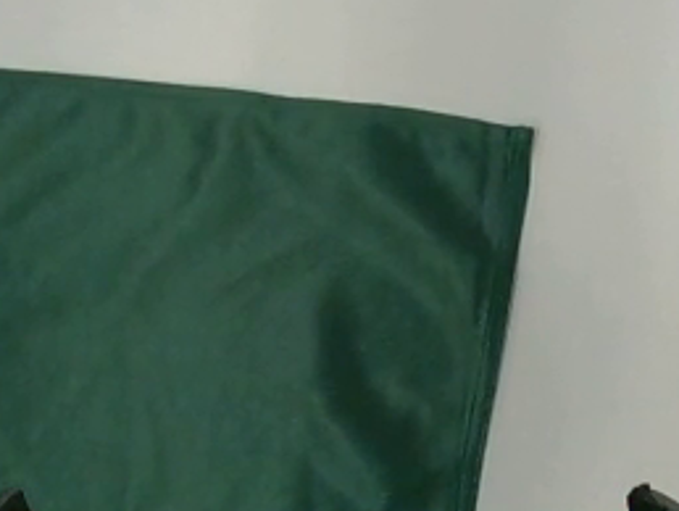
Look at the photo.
Question: distance camera the surface at (167, 130)
Answer: Roughly 42.9cm from the viewpoint.

Question: distance camera the surface at (588, 325)
Answer: Roughly 38.2cm from the viewpoint.

Question: distance camera the surface at (422, 59)
Answer: Roughly 42.2cm from the viewpoint.

Question: distance camera the surface at (269, 433)
Answer: Roughly 38.8cm from the viewpoint.

